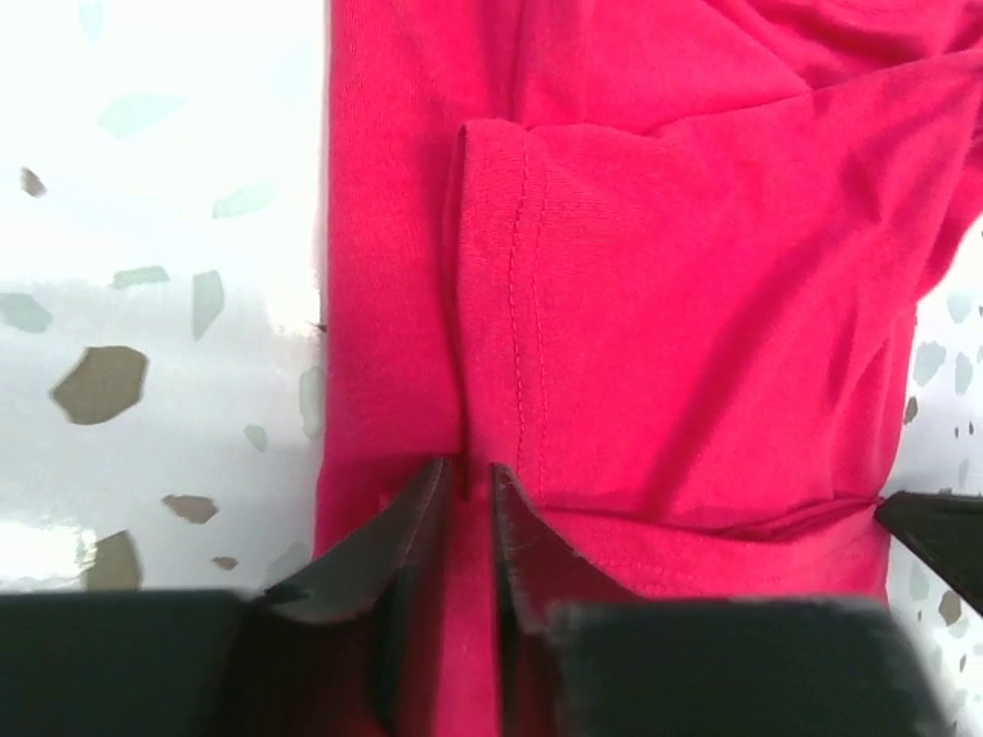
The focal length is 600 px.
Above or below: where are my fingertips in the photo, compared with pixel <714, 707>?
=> above
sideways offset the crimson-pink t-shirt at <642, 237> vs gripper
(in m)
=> 0.048 right
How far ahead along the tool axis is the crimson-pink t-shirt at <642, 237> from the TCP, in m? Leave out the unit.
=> 0.058
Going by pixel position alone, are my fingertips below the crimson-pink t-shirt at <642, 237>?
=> yes
